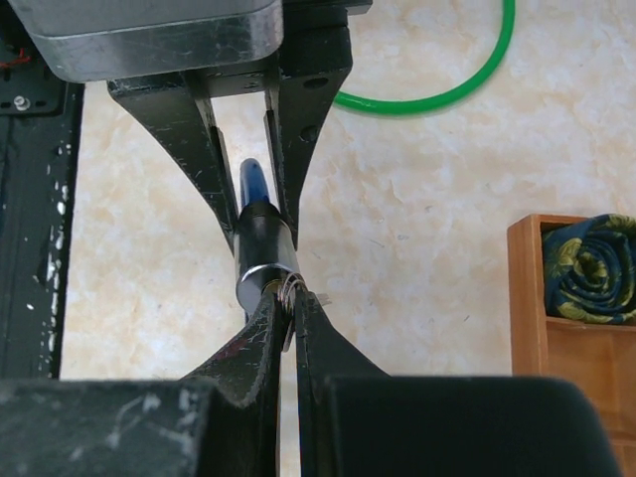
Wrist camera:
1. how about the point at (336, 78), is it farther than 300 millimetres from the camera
No.
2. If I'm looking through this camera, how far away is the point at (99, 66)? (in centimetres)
It's roughly 7.1 centimetres from the lens.
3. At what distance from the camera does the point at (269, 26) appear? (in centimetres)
I'd estimate 7.2 centimetres.
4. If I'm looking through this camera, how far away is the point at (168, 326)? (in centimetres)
I'd estimate 37.9 centimetres.
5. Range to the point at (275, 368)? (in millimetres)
Its depth is about 82 millimetres.
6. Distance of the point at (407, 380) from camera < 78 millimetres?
Yes.
